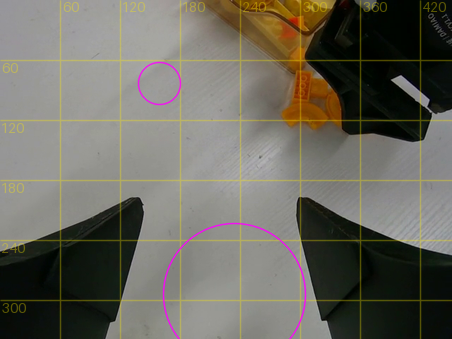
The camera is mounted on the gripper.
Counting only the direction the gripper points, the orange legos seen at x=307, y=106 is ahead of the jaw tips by 13 centimetres.
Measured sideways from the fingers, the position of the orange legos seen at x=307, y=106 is 8 centimetres to the right.
